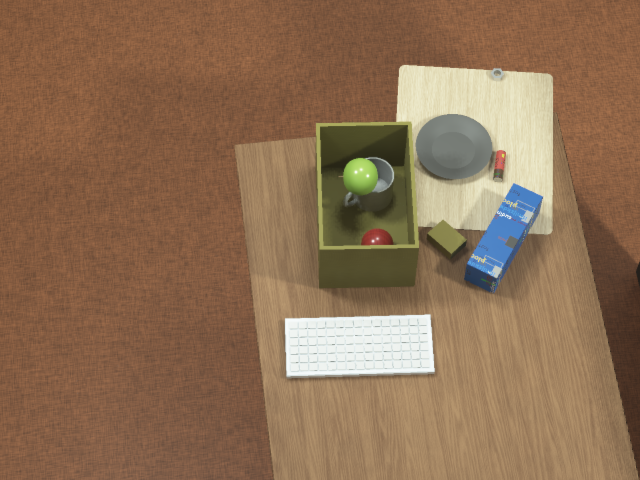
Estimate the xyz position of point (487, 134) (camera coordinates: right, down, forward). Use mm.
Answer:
(366, -230, 3748)

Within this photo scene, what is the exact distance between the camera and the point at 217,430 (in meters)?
4.359

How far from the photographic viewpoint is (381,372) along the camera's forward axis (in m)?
3.485

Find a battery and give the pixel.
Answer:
(499, 166)

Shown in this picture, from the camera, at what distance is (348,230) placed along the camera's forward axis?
11.979 ft

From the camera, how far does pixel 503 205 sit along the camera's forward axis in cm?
360.4

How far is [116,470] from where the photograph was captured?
4305mm

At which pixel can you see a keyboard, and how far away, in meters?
[359,346], 3.509 meters

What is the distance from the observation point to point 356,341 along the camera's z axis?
351.4cm

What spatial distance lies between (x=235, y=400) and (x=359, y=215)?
0.915 metres

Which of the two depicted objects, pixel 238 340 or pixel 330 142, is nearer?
pixel 330 142

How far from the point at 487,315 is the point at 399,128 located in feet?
1.415

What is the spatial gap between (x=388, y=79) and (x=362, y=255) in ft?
4.909

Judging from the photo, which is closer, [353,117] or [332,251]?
[332,251]

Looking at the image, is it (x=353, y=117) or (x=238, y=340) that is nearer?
(x=238, y=340)

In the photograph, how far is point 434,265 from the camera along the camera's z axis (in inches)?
142.46

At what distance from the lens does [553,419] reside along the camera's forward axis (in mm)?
3452

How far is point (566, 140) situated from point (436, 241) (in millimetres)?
1278

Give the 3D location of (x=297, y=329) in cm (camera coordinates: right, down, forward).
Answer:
(-4.6, 18.4, 352.9)
